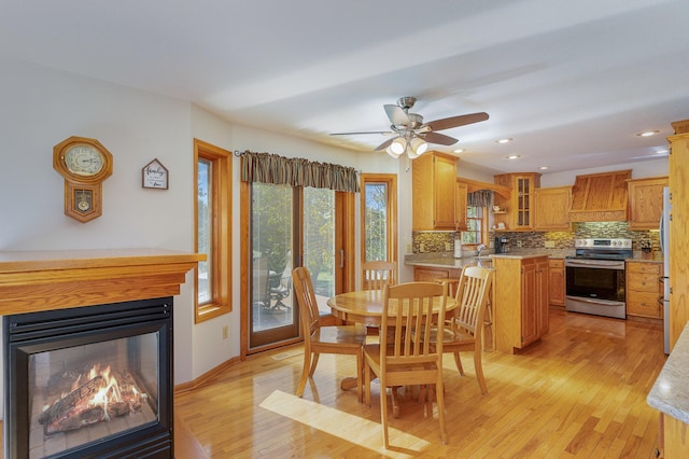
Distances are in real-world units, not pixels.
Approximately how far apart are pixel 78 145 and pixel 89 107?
302mm

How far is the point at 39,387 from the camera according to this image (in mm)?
1698

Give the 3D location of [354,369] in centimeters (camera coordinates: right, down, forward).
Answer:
(10, 133, 346)

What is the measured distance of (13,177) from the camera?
2.29 metres

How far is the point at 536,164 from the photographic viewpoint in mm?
5848

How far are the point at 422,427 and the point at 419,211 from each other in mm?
3065

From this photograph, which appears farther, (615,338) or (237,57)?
(615,338)

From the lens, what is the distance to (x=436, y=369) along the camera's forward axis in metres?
2.38

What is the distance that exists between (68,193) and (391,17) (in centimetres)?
235

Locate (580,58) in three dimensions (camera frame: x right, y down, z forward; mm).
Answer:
(1480, -1069, 2273)

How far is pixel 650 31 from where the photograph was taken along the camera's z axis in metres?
1.96

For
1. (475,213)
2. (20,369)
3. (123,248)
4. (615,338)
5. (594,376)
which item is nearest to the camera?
(20,369)

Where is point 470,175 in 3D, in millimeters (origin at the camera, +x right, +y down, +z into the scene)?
(2131, -916, 6113)

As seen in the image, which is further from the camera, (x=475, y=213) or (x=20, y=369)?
(x=475, y=213)

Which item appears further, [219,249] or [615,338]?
[615,338]

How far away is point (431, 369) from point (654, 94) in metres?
2.74

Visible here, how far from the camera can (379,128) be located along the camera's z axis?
3.76 metres

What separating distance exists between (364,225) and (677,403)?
12.9 ft

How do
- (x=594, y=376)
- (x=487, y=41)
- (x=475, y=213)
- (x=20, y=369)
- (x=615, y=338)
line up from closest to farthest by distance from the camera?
(x=20, y=369), (x=487, y=41), (x=594, y=376), (x=615, y=338), (x=475, y=213)

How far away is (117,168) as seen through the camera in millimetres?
2689

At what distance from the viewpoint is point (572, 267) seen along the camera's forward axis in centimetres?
593

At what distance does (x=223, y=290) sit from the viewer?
3.57 m

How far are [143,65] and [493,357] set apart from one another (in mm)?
4033
